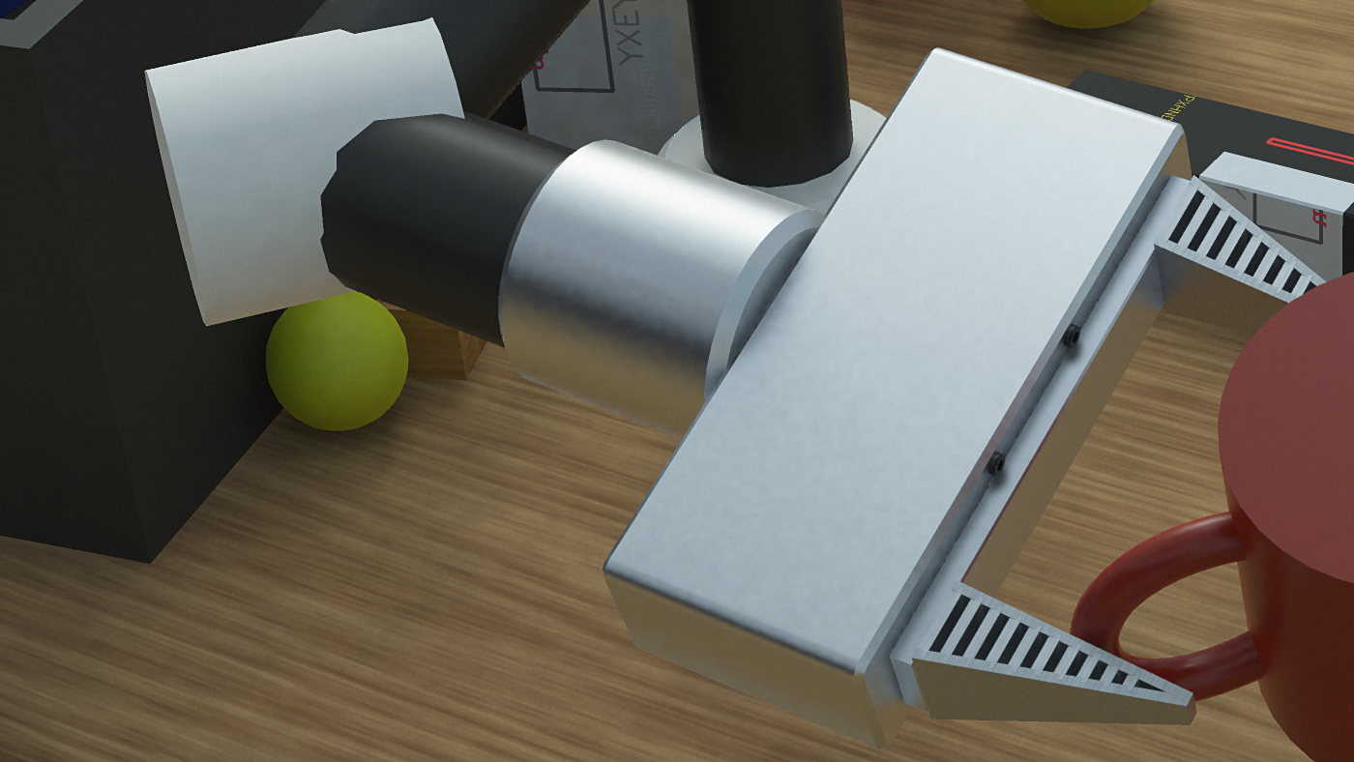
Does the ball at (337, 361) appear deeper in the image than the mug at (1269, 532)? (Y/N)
Y
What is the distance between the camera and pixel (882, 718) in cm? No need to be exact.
70 centimetres
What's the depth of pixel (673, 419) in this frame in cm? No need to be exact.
75 centimetres
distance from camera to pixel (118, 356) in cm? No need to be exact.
98 centimetres
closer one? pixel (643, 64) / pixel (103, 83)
Pixel (103, 83)
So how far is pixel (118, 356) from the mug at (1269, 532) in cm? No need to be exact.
42 centimetres
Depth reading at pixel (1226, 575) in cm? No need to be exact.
95 centimetres
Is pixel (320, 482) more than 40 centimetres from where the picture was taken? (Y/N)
Y
